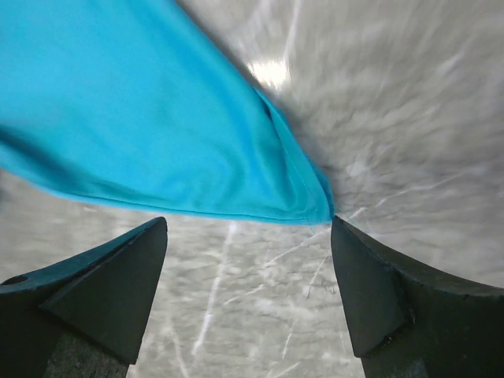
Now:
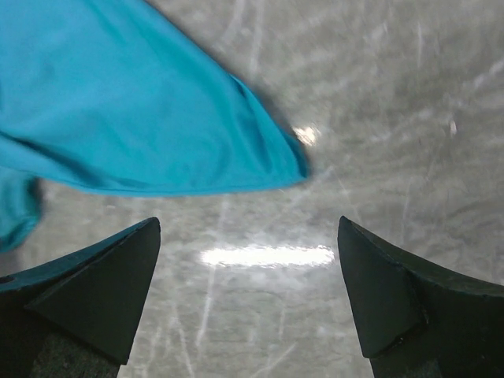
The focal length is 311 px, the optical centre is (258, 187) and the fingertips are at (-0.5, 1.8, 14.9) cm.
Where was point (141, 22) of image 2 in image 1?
out of view
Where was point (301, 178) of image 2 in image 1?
[329, 219]
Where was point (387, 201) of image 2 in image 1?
[416, 252]
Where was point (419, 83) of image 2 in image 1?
[479, 135]
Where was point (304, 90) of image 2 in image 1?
[343, 119]
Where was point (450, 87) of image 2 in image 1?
out of view
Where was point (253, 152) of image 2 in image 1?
[273, 179]
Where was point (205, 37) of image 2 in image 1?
[219, 25]
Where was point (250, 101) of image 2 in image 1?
[275, 121]
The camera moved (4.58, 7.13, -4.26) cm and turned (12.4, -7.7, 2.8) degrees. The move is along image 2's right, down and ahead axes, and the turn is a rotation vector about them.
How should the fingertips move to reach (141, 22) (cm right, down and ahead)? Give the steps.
Match in image 1: out of view, so can't triangulate
Depth: about 28.8 cm
Right of the camera: about -11.0 cm
Down from the camera: about -15.5 cm
From the fingertips = (right, down, depth) - fingertips = (-11.0, -15.5, 28.8) - (-0.5, 1.8, 14.9) = (-10.5, -17.3, 13.9) cm
Would the fingertips close on that exact spot? no
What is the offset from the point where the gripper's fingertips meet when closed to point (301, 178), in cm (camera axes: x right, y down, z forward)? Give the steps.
Match in image 1: (329, 219)
Lens distortion: small
Corrected for the turn = (329, 219) rotated by (-12.4, 7.7, -2.8) degrees = (383, 288)
Disparity in y = 288 - 178 = 110 px
Pixels from centre = 288 - 187 = 101 px
Depth = (focal length * move down - pixels from centre * move ahead) / disparity = (311 * 7.13 - 101 * (-4.26)) / 110 = (2217.43 - (-430.26)) / 110 = 2647.69 / 110 = 24.1 cm
Right of the camera = (x - centre x) * depth / focal length = (301 - 258) * 24.1 / 311 = 3.3 cm
Down from the camera = (y - centre y) * depth / focal length = (178 - 187) * 24.1 / 311 = -0.7 cm
From the fingertips = (right, down, depth) - fingertips = (3.3, -0.7, 24.1) - (-0.5, 1.8, 14.9) = (3.8, -2.5, 9.2) cm
Would the fingertips close on that exact spot? no
